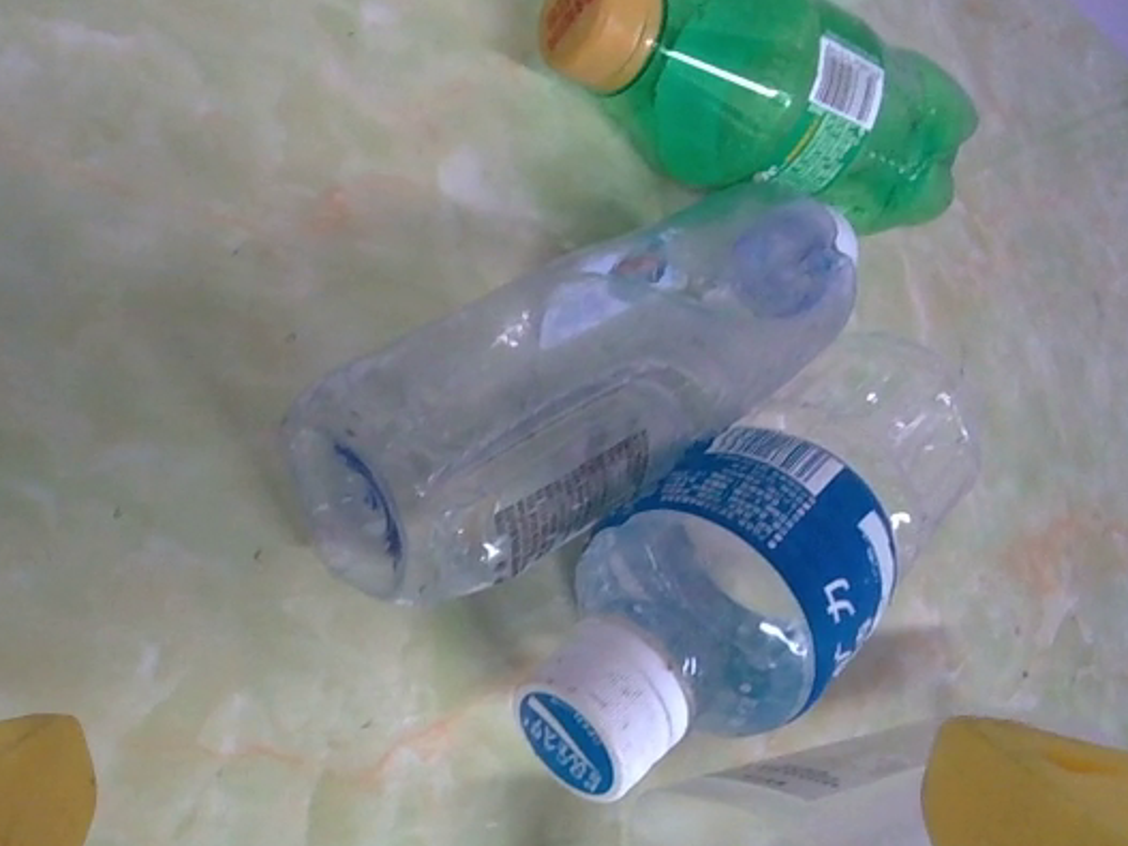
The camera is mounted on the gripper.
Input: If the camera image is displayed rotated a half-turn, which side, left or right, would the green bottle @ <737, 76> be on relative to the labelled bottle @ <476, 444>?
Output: left
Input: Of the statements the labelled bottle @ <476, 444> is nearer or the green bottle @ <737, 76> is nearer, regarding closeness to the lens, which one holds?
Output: the labelled bottle is nearer
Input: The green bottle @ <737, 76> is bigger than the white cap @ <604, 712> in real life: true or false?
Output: true
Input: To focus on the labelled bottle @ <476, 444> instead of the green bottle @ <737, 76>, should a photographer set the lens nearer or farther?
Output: nearer
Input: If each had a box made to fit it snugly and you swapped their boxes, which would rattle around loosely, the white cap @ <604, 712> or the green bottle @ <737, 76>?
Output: the white cap
